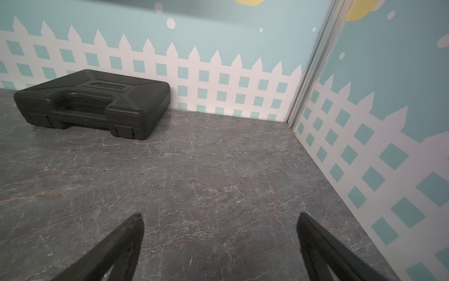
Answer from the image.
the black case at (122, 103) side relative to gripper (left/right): left
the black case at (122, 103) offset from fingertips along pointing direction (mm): 236
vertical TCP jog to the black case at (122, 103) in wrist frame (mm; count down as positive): -5
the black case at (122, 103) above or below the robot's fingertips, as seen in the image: above
